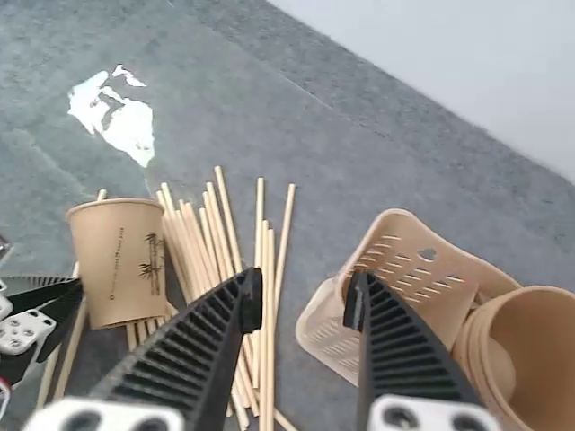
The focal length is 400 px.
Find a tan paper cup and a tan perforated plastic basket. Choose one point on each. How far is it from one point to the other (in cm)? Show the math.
Tan paper cup: pixel (117, 233), depth ≈ 30.2 cm
Tan perforated plastic basket: pixel (440, 278), depth ≈ 28.3 cm
Difference in the image plane ≈ 23.6 cm
Depth difference = 30.2 - 28.3 = 1.9 cm
Total distance = √(difference in the image plane² + depth difference²) = √(23.6² + 1.9²) = 23.7 cm
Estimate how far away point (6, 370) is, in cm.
24.2
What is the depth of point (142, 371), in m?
0.087
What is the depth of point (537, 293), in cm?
23.7
